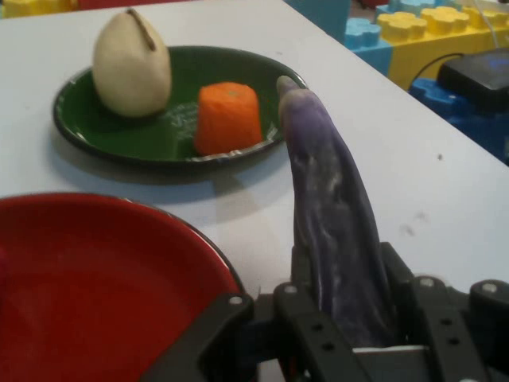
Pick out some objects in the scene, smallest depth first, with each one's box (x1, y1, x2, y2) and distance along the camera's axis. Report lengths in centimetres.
1. red plate: [0, 194, 242, 382]; 28.2 cm
2. orange carrot piece: [195, 82, 262, 155]; 37.6 cm
3. white pear: [92, 10, 171, 117]; 41.0 cm
4. green plate: [53, 46, 305, 166]; 42.5 cm
5. blue toy block: [344, 18, 392, 76]; 123.3 cm
6. yellow toy block: [377, 7, 484, 90]; 129.9 cm

